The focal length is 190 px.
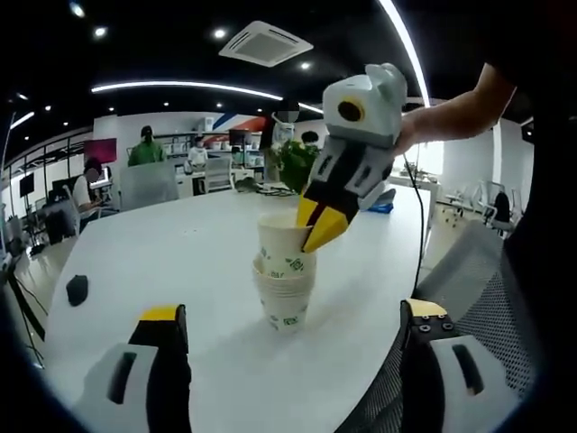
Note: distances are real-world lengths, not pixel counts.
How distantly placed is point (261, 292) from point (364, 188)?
0.155 metres

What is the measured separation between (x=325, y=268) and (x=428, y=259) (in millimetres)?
2190

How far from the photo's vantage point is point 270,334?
22.4cm

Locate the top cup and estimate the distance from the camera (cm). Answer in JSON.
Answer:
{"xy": [287, 248], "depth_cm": 17.3}

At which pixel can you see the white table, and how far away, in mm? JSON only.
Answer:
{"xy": [180, 253], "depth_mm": 416}

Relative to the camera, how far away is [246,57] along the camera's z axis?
2023mm

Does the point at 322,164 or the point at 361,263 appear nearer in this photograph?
the point at 322,164

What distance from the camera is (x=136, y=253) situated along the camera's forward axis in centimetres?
39.1

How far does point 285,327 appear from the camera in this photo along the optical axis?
21.7 cm

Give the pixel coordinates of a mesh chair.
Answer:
(469, 299)

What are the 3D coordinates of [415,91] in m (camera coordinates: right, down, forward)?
(3.056, -3.096, 3.249)

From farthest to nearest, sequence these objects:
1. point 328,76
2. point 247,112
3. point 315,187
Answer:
point 247,112
point 328,76
point 315,187

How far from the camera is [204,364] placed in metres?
0.160

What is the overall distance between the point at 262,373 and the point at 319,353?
7.6 centimetres

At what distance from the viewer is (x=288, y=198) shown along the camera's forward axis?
1.028 meters

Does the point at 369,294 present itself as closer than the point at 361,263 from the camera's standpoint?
Yes

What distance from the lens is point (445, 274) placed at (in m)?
0.243

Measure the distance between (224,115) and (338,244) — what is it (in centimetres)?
613.4

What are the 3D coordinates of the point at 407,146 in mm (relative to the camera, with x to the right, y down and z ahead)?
(149, -89, 201)

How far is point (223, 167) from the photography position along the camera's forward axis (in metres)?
2.902
